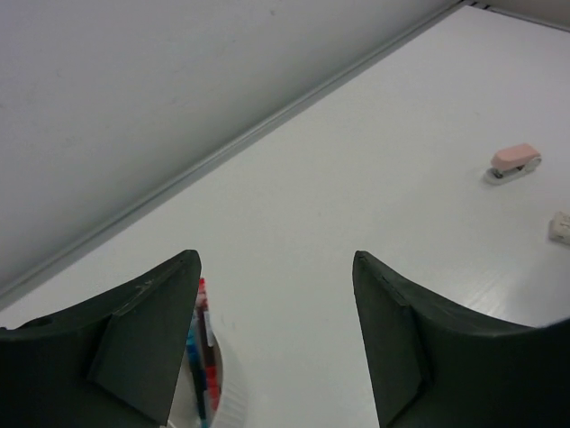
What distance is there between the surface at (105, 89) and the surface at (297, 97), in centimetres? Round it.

Roughly 32 cm in a straight line.

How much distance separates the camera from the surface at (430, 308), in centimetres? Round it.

The camera is 8 cm from the surface at (430, 308).

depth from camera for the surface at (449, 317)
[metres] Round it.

Its depth is about 0.07 m.

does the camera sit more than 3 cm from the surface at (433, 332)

Yes

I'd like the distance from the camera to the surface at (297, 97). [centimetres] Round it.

I'd say 64 cm.

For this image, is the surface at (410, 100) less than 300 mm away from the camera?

No

